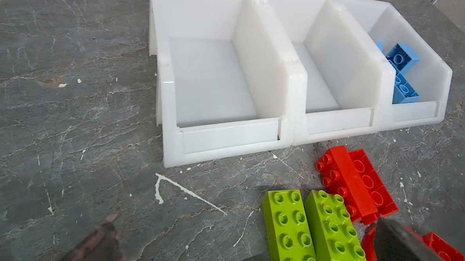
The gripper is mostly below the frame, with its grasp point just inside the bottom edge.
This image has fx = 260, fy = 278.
In order to align with the small blue brick @ (403,57), should the arm translate left or right?
=> Right.
Forward distance along the tool axis, fingertips to the small blue brick @ (403,57)?
=> ~28.6 centimeters.
